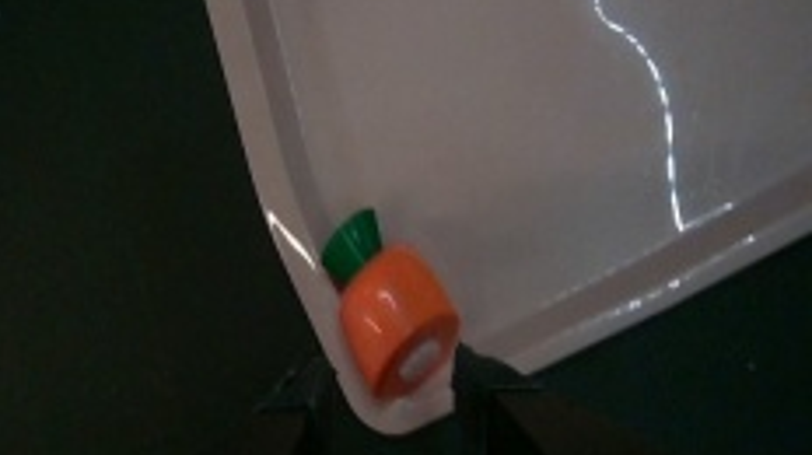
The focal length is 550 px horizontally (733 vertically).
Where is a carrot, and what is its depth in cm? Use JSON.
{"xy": [404, 323], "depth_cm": 17.8}
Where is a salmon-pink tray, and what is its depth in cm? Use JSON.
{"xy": [509, 113], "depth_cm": 19.6}
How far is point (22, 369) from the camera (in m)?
0.23
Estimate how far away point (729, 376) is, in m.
0.20
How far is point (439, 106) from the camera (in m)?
0.20
